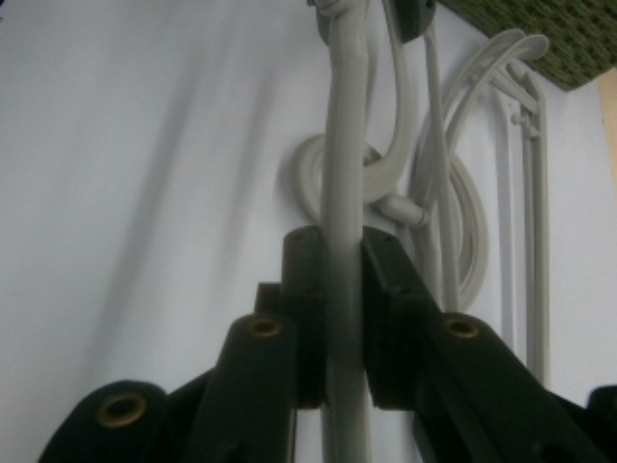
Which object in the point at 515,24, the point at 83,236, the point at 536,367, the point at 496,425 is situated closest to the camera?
the point at 496,425

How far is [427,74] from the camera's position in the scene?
0.33 meters

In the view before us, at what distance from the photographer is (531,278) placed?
12.17 inches

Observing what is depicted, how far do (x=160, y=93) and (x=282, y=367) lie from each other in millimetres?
195

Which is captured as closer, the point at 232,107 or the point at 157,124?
the point at 157,124

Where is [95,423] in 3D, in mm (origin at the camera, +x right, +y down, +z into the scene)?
(-27, 24, 52)

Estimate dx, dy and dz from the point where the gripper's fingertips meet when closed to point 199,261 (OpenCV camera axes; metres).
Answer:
(-0.058, 0.008, 0.088)

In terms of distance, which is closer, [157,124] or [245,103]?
[157,124]

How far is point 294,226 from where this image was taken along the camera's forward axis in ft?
0.76

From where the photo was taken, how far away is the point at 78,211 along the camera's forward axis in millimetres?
181

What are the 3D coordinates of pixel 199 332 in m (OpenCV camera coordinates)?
(-0.050, 0.046, 0.191)

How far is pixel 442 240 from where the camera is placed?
26.8 centimetres

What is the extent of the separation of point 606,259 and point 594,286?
38 mm

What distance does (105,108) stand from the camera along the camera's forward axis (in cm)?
19.9

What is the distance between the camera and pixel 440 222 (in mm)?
269

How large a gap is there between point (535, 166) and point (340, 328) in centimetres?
31.2

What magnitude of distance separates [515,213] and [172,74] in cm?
26.8

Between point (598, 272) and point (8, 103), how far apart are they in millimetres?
433

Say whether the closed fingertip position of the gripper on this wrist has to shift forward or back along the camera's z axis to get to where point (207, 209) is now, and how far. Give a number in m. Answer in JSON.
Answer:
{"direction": "forward", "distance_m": 0.098}

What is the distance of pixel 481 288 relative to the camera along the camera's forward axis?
28.9cm

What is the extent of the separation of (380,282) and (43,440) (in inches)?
5.95

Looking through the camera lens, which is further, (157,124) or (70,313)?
(157,124)

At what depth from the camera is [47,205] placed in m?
0.18

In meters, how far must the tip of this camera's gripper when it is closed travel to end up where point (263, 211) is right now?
0.12

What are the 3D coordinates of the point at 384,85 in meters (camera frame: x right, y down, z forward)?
(0.055, -0.105, 0.304)

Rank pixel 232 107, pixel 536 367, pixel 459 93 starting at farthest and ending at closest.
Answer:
pixel 459 93, pixel 536 367, pixel 232 107

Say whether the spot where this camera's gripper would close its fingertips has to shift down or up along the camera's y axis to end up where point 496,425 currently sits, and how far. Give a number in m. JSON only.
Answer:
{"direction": "down", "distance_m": 0.017}
